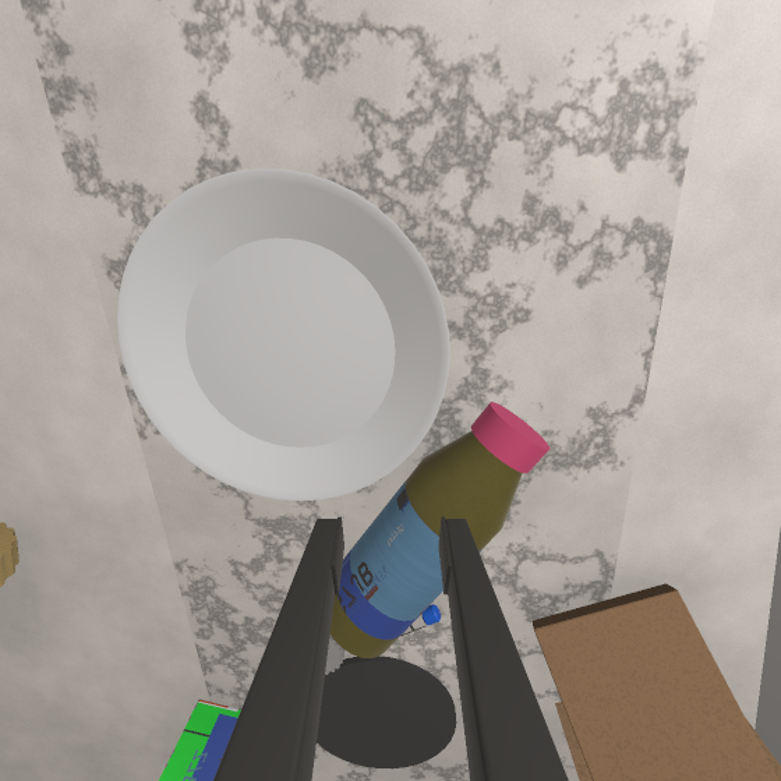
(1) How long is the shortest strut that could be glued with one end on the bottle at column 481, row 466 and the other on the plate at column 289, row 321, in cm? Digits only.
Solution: 0.6
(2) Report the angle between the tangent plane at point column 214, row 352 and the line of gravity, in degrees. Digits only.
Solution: 90
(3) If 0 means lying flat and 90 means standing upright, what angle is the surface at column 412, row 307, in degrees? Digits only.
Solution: 26
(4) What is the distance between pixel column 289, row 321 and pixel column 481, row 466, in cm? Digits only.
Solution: 10.3
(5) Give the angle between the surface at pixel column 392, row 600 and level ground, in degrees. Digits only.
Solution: 5
